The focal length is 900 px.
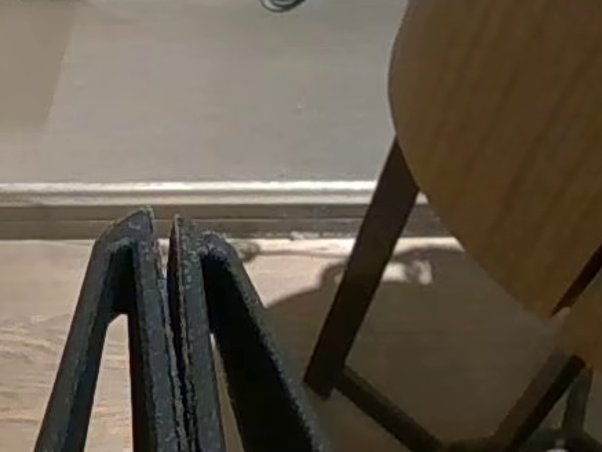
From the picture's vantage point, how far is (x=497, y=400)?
2.842ft

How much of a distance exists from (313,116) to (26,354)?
338mm

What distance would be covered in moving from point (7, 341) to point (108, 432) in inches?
4.92

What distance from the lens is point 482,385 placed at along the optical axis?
0.872 metres

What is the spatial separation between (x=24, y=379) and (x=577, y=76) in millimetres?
564

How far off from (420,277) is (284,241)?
13.8 cm

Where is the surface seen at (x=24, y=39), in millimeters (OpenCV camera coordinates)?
(-224, -152, 711)

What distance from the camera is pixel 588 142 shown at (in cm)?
37.8

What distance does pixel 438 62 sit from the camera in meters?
0.432

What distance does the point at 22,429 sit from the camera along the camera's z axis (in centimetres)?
74.9

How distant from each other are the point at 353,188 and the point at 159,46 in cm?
26.9

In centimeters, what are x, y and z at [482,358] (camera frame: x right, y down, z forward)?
(16.2, 12.6, 89.2)

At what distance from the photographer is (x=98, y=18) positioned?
71.4 cm

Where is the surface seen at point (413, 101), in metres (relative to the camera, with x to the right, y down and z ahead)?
(0.050, -0.058, 0.454)

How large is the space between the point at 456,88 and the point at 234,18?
358mm

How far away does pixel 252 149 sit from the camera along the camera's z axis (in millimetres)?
861

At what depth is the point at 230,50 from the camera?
2.519 feet

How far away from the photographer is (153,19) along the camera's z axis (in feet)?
2.382
